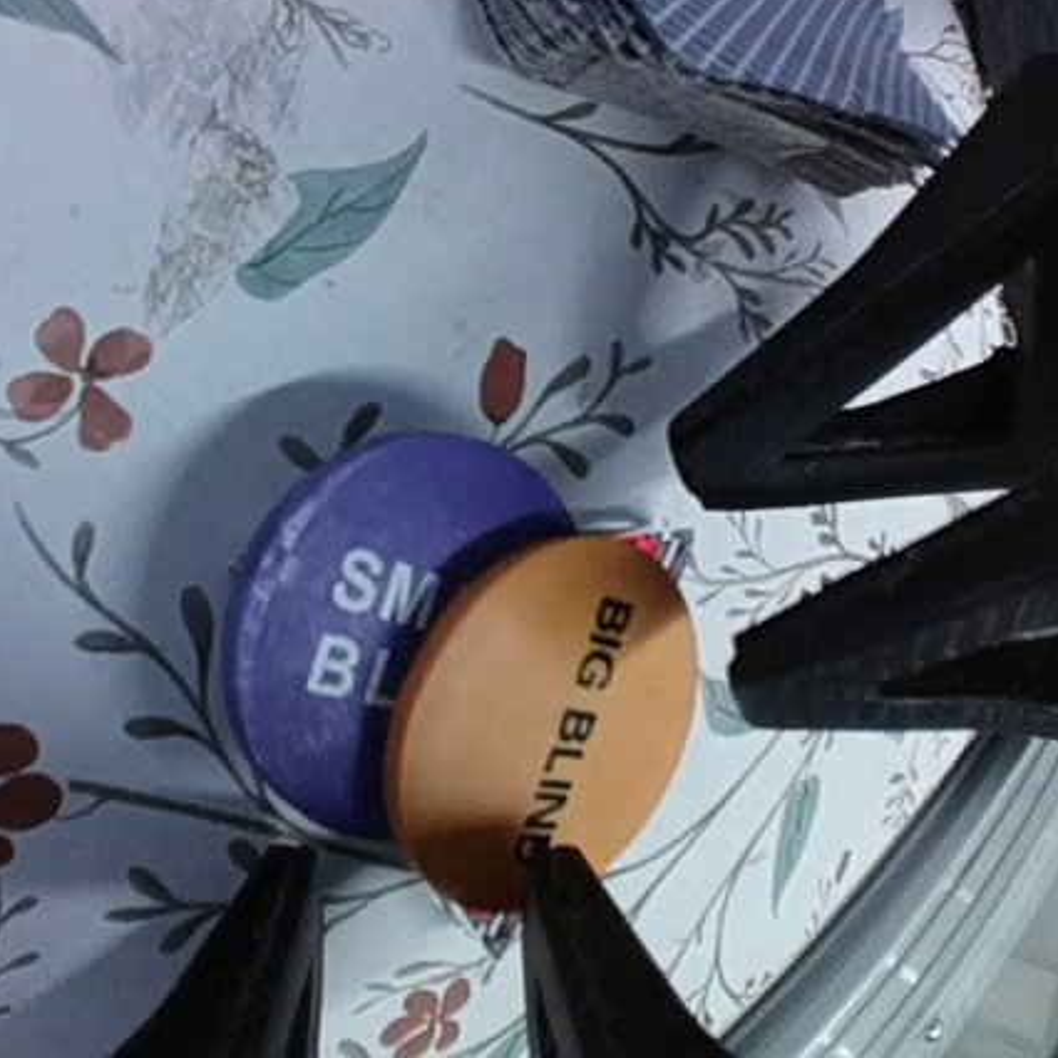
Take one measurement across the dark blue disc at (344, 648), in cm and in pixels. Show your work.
Real size: about 4.2 cm
Edge pixels: (266, 778), (470, 440)
Size in pixels = sqrt((470 - 266)^2 + (778 - 440)^2) = 395 px
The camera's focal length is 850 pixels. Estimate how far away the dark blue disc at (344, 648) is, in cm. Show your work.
Depth = focal length * real size / size in pixels = 850 * 4.2 / 395 = 9.0 cm
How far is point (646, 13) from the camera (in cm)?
8.2
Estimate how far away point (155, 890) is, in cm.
8.7
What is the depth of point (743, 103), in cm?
10.0
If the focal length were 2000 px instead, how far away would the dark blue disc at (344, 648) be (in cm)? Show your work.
Depth = focal length * real size / size in pixels = 2000 * 4.2 / 395 = 21.3 cm
